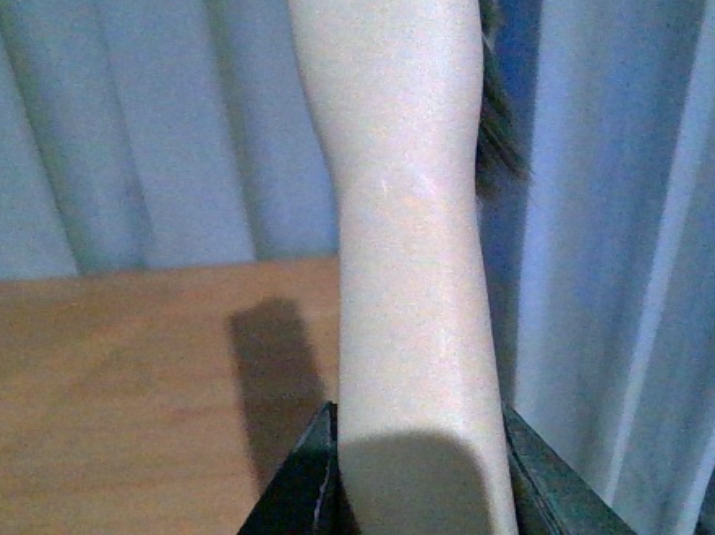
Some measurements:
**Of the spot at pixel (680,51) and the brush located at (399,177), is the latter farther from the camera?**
no

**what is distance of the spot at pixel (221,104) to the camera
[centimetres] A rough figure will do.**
62 cm

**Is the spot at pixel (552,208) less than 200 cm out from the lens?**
yes

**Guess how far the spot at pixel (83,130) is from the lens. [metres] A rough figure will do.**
0.63 m

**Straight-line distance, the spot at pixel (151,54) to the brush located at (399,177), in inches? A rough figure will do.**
22 in

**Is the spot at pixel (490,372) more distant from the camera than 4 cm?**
yes

